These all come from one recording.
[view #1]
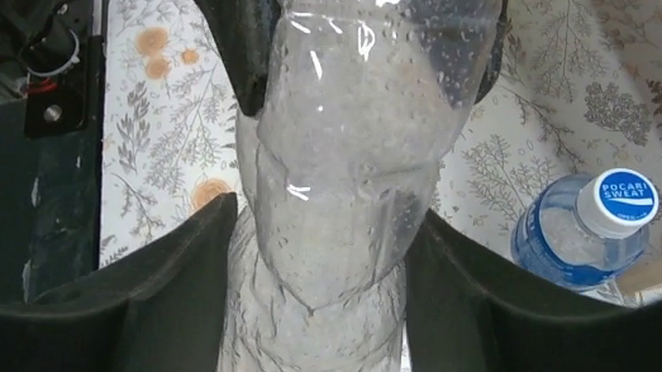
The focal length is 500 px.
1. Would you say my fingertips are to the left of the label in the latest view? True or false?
true
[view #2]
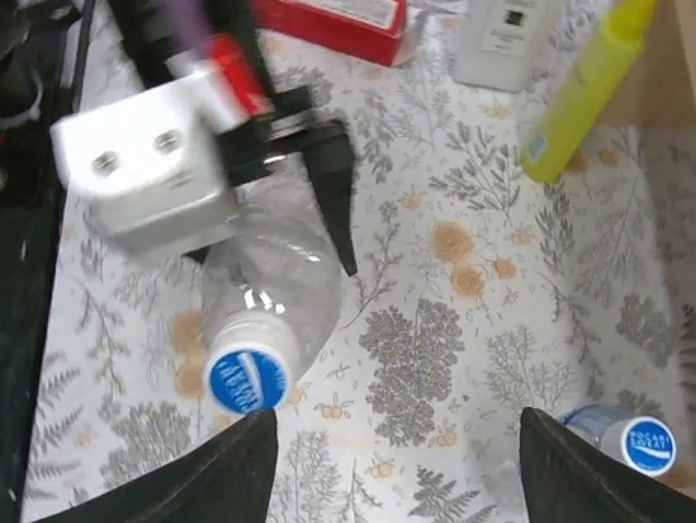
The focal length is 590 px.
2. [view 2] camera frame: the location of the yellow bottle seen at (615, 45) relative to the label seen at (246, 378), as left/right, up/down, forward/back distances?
8 inches right, 9 inches up, 9 inches forward
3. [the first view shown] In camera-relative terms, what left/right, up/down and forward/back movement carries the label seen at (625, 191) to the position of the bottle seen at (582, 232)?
0 inches left, 1 inch down, 1 inch forward
